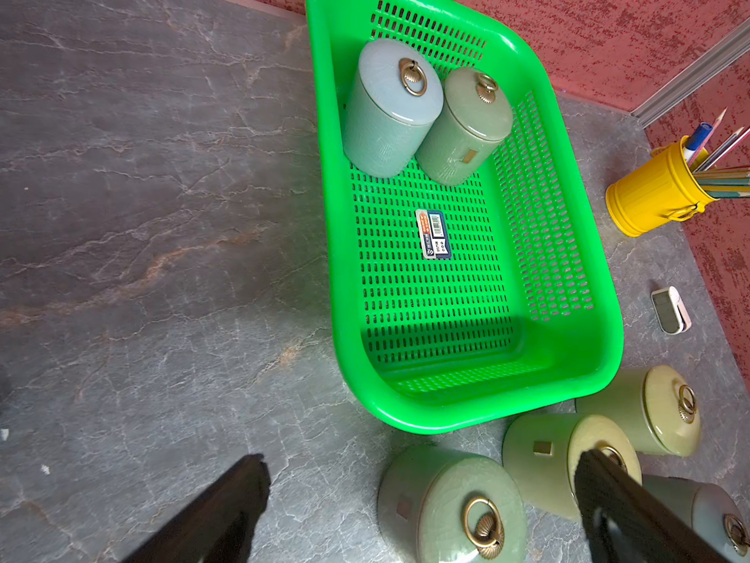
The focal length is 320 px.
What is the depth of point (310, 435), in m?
0.253
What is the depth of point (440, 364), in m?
0.313
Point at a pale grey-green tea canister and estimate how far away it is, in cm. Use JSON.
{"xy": [394, 100], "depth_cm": 26.6}
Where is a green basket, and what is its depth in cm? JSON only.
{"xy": [474, 338], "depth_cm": 34.0}
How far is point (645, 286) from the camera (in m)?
0.510
